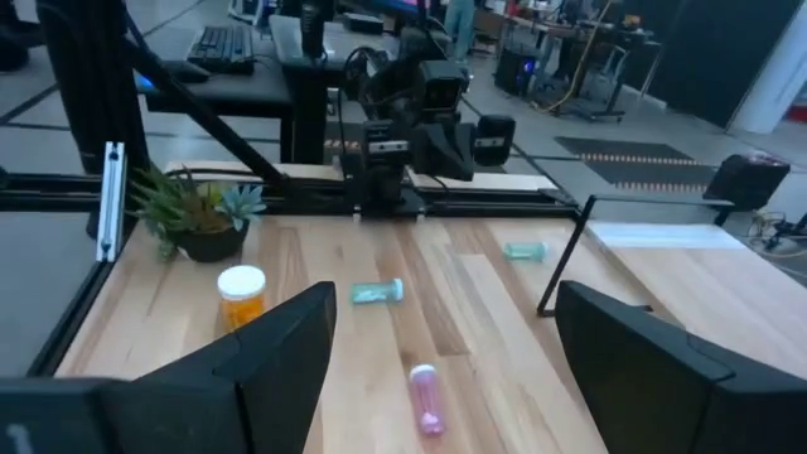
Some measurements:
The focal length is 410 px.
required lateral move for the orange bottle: Left.
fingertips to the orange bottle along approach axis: 27.2 cm.
